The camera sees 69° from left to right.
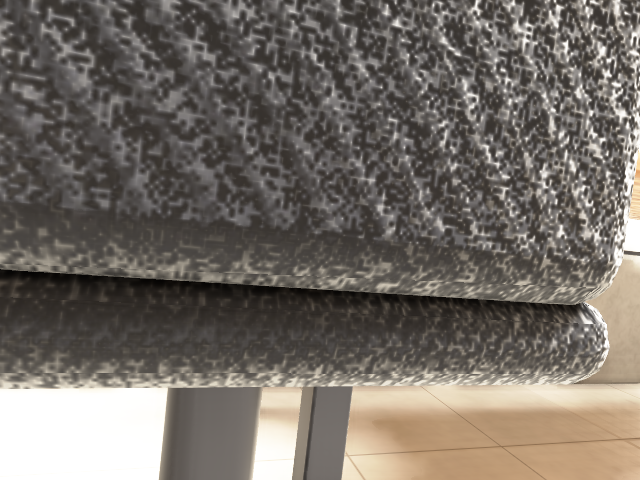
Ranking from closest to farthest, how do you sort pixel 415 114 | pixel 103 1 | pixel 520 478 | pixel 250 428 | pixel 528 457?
1. pixel 103 1
2. pixel 415 114
3. pixel 250 428
4. pixel 520 478
5. pixel 528 457

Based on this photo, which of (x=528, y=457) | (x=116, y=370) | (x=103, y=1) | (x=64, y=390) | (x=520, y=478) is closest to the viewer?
(x=103, y=1)

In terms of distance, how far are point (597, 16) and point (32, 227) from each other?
33.5cm

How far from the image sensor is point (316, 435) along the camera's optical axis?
2.130 feet

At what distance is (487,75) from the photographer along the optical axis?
264 mm

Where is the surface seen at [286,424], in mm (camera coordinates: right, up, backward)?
(-90, -496, -1240)

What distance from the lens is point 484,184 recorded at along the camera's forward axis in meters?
0.27

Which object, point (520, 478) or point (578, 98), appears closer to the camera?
point (578, 98)

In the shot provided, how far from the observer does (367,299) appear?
0.28 meters

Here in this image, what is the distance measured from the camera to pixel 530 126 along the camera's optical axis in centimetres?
27.6

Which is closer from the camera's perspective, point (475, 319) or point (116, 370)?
point (116, 370)

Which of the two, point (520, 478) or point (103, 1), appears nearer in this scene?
point (103, 1)

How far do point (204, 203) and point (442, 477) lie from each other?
1.07 meters

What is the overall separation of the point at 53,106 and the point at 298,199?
116mm

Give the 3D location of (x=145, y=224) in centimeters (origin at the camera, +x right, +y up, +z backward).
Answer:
(-8.1, 0.7, -21.5)

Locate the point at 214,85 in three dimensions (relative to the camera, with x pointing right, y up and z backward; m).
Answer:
(-0.050, 0.073, -0.218)

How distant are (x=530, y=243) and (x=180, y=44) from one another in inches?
8.88

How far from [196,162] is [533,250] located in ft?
0.68

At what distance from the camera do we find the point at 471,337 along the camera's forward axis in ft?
0.95

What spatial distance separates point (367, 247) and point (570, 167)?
144 millimetres

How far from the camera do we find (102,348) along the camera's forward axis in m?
0.22

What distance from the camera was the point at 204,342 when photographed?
23.7 cm

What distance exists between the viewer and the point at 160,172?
8.42 inches
